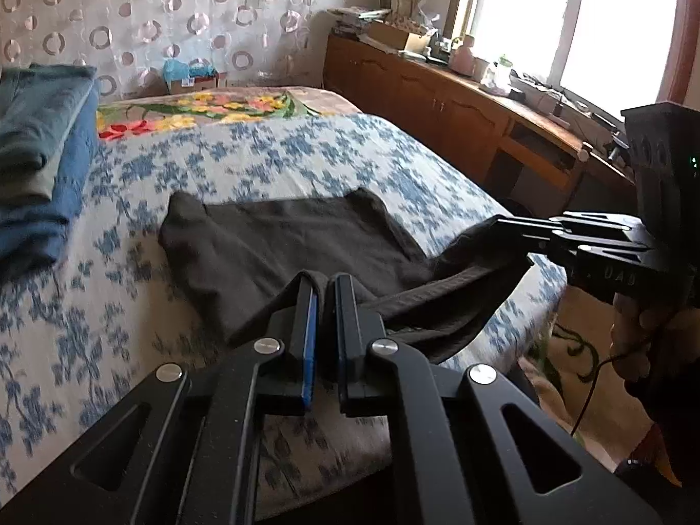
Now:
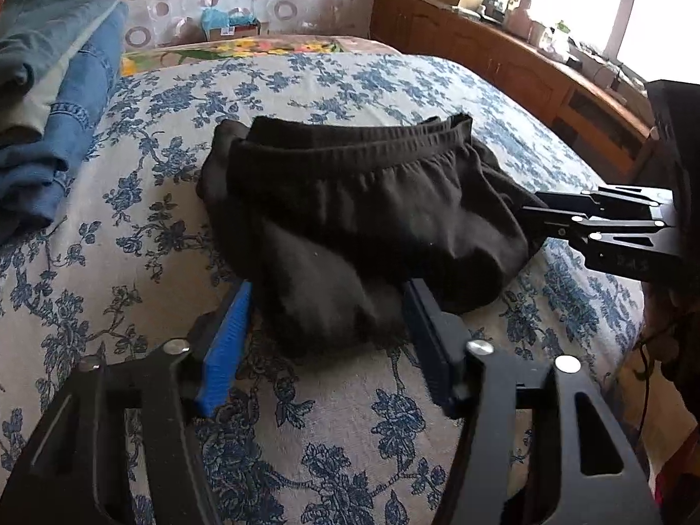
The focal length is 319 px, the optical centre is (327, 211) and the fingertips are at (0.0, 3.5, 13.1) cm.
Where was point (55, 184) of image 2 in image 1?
[59, 234]
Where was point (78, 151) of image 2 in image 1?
[74, 210]
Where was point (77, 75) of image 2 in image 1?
[69, 153]
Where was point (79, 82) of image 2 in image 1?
[72, 159]
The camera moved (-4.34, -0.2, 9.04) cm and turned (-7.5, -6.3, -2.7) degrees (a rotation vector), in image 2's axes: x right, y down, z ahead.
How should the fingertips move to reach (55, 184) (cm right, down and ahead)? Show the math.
In image 1: (59, 234)
Lens distortion: too large to triangulate
Depth: about 15.4 cm
Right of the camera: about -18.1 cm
Down from the camera: about -1.8 cm
From the fingertips = (right, down, depth) - fingertips = (-18.1, -1.8, 15.4) - (0.0, 3.5, 13.1) = (-18.1, -5.3, 2.3) cm
If I closed now, would that point be between the fingertips? no
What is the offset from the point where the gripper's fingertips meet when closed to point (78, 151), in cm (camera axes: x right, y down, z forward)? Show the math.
In image 1: (74, 210)
Lens distortion: too large to triangulate
Depth: about 16.8 cm
Right of the camera: about -17.2 cm
Down from the camera: about -4.2 cm
From the fingertips = (right, down, depth) - fingertips = (-17.2, -4.2, 16.8) - (0.0, 3.5, 13.1) = (-17.2, -7.7, 3.7) cm
If I closed now, would that point be between the fingertips? no
